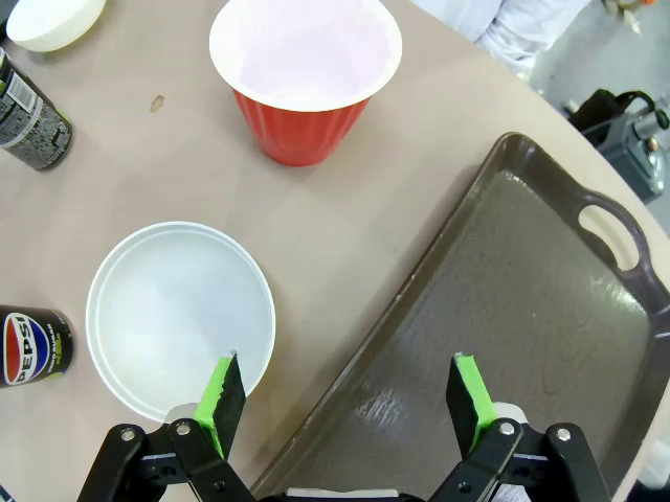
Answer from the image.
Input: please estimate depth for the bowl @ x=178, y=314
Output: 0.237m
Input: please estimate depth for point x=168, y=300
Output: 0.237m
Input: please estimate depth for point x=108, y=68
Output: 0.260m
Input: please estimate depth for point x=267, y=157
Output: 0.262m
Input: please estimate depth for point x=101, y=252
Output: 0.236m
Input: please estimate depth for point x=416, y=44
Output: 0.298m
